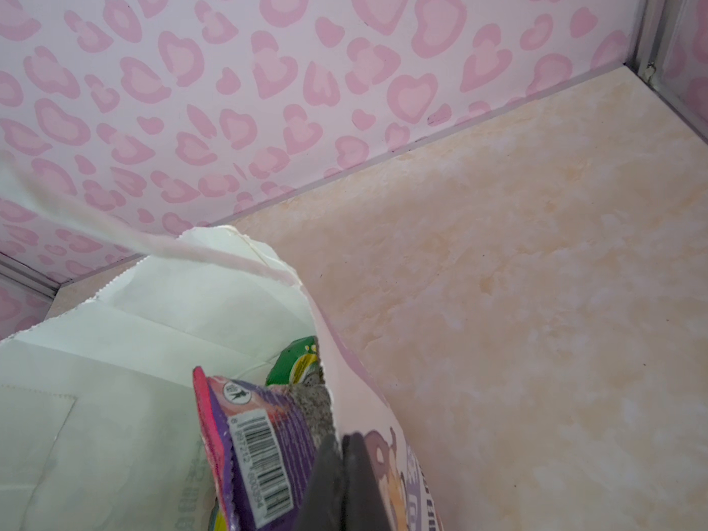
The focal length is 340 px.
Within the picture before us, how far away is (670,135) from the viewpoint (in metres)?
0.380

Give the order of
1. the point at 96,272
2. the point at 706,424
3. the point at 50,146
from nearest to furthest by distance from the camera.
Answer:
the point at 706,424
the point at 50,146
the point at 96,272

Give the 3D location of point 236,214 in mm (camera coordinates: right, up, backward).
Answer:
(-228, 91, -642)

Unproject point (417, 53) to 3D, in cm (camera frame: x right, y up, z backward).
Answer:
(8.4, 26.6, -45.6)

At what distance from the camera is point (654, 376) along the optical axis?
0.283 metres

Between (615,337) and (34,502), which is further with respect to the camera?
(615,337)

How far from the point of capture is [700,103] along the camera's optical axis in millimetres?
429

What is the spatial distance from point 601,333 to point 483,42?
0.364 metres

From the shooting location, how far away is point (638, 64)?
1.523ft

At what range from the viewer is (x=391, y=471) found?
0.384 feet

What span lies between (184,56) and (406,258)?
0.386 meters

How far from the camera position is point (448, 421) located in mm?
320

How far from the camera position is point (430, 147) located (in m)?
0.511

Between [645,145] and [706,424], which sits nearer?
[706,424]

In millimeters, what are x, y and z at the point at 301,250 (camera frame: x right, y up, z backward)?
(-80, 22, -507)

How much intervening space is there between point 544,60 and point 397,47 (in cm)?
20.7

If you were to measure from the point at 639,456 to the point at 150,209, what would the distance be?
0.742m

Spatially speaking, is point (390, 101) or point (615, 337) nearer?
point (615, 337)

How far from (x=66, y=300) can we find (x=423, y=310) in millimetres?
781

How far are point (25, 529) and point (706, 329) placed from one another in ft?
1.586

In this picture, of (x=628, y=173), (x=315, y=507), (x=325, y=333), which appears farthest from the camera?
(x=628, y=173)

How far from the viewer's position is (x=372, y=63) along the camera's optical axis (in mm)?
462

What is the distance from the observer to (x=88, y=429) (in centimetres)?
20.2
